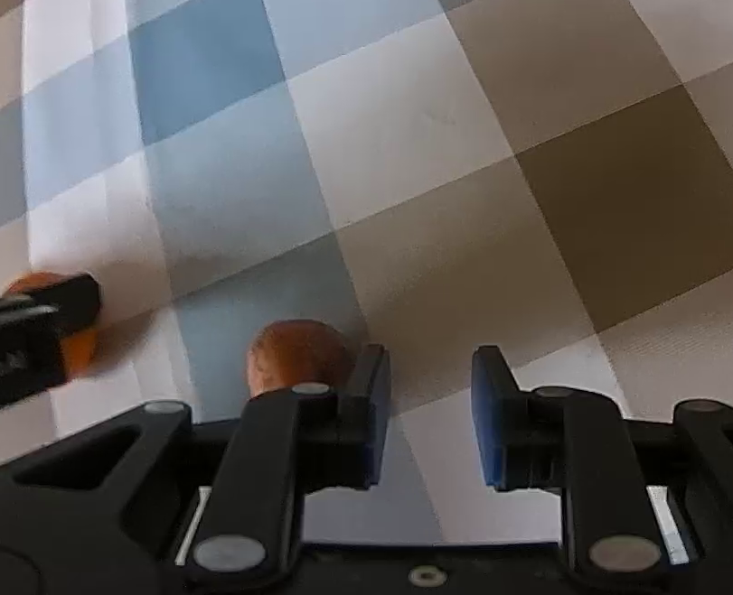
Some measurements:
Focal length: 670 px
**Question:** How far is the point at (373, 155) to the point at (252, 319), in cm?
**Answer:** 6.8 cm.

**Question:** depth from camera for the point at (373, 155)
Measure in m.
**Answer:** 0.224 m.

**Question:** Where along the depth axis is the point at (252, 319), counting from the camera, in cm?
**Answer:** 22.3 cm.

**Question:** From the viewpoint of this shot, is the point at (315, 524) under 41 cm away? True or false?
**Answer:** True.

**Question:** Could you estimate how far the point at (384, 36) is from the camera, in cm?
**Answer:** 23.4 cm.

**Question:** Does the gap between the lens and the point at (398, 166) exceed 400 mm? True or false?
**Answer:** False.

